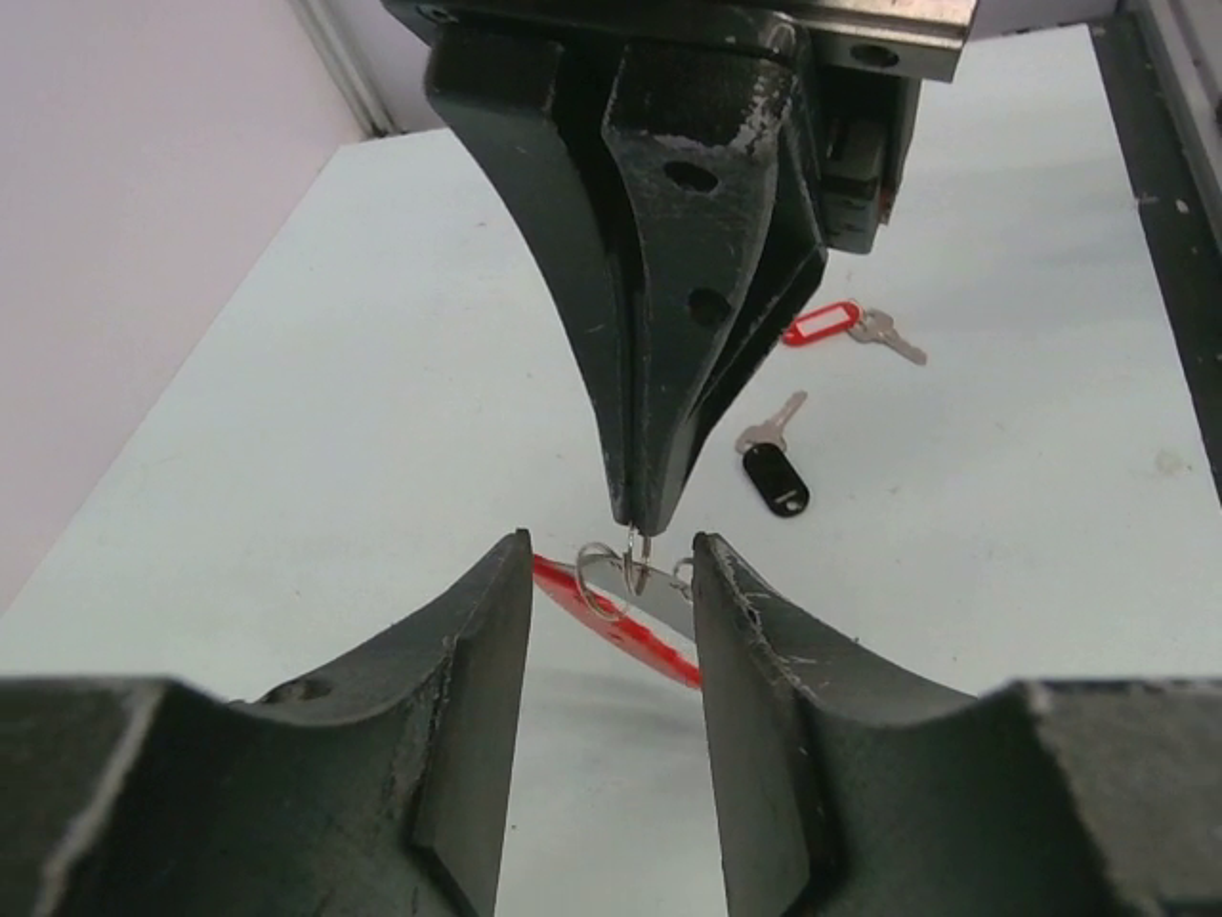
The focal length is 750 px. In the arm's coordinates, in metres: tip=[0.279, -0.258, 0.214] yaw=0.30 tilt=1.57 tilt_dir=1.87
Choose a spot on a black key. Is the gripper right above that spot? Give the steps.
Black key: pixel (774, 478)
Spot straight below the gripper: (761, 814)
Error right in the picture ≈ 0.028 m
Error up in the picture ≈ 0.161 m
Picture right, in the arm's axes = (cos(yaw), sin(yaw)) = (cos(0.30), sin(0.30)) = (0.955, 0.296)
Picture up, in the arm's axes = (-sin(yaw), cos(yaw)) = (-0.296, 0.955)
Move = error right × picture right + error up × picture up = 0.028 × (0.955, 0.296) + 0.161 × (-0.296, 0.955) = (-0.021, 0.162) m
Target = tip + move = (0.279, -0.258) + (-0.021, 0.162) = (0.258, -0.096) m
Distance to move = √((-0.021)² + 0.162²) = 0.163 m
Lined up (within 0.02 m)? 0.163 ≥ 0.02, so no
